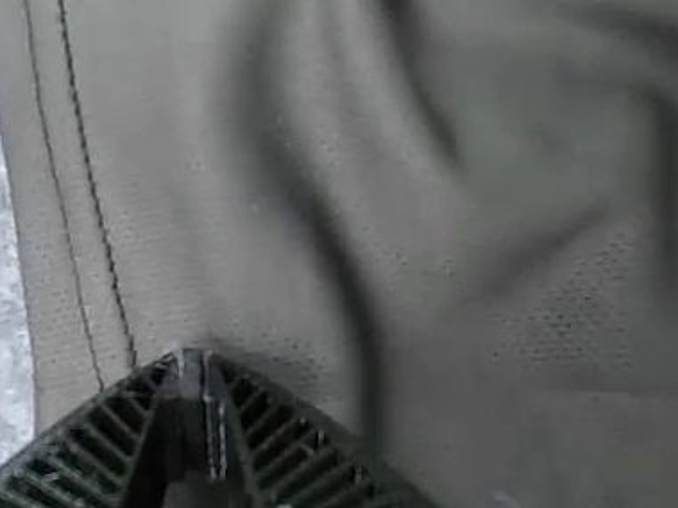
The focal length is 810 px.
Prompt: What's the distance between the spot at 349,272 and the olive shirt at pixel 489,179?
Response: The distance separating the spot at 349,272 and the olive shirt at pixel 489,179 is roughly 2.8cm.

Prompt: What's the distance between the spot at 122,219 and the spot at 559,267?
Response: The distance separating the spot at 122,219 and the spot at 559,267 is roughly 7.4cm.

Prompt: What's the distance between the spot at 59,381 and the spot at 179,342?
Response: The distance separating the spot at 59,381 and the spot at 179,342 is roughly 2.3cm.

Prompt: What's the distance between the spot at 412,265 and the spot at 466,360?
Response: The distance separating the spot at 412,265 and the spot at 466,360 is roughly 1.8cm.

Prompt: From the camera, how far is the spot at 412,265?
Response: Seen from the camera, the spot at 412,265 lies at a depth of 14.0cm.

